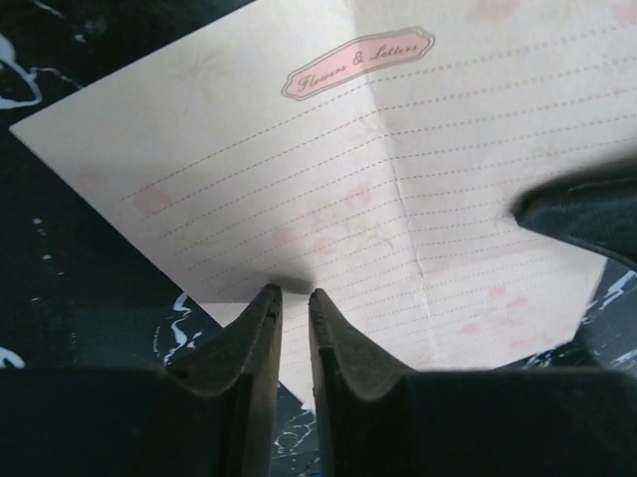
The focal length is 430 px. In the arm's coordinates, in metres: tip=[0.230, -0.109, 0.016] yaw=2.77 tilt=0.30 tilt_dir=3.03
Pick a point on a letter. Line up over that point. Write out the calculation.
Letter: at (403, 169)
Spot straight below the gripper: (291, 290)
Offset right in the image ~ 0.032 m
Offset up in the image ~ 0.047 m
Image right, in the arm's axes = (cos(yaw), sin(yaw)) = (cos(2.77), sin(2.77)) = (-0.932, 0.363)
Image up, in the arm's axes = (-sin(yaw), cos(yaw)) = (-0.363, -0.932)
Move = offset right * image right + offset up * image up = 0.032 * (-0.932, 0.363) + 0.047 * (-0.363, -0.932) = (-0.047, -0.032) m
Goal = tip + move = (0.230, -0.109) + (-0.047, -0.032) = (0.183, -0.141) m
Length of the move = sqrt((-0.047)**2 + (-0.032)**2) = 0.057 m
Lined up before moving (within 0.02 m)? 0.057 >= 0.02, so no
